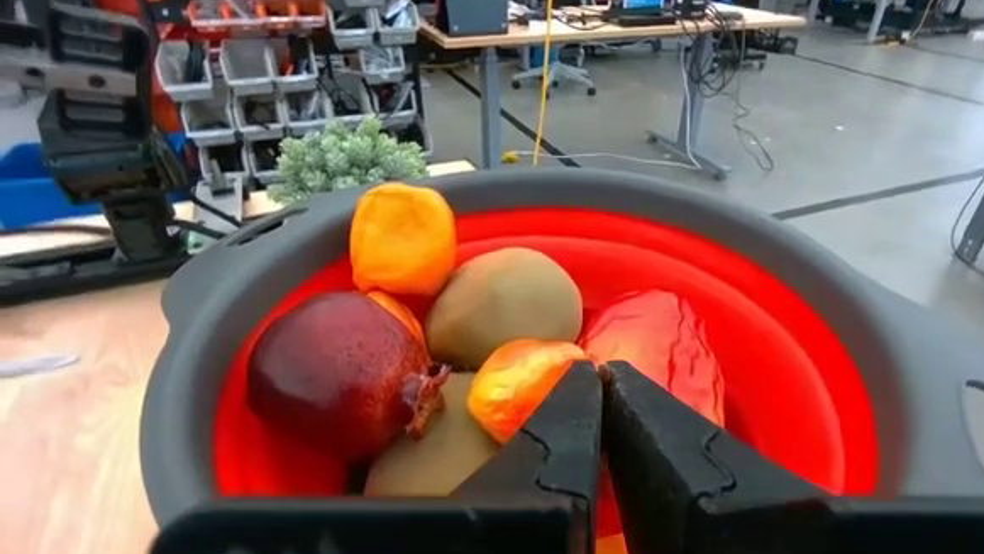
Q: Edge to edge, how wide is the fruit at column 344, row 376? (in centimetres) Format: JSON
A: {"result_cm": 5.0}
